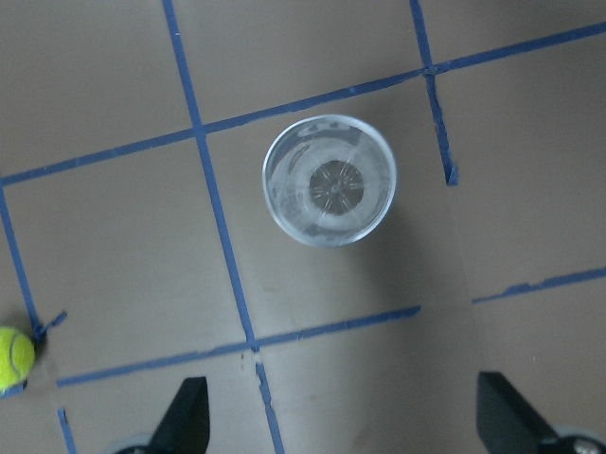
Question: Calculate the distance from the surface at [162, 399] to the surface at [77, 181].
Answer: 261mm

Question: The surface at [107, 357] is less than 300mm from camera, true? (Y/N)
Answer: N

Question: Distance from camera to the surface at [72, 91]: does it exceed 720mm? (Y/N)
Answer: N

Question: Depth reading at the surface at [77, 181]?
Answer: 479mm

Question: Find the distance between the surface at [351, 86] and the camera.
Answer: 447mm

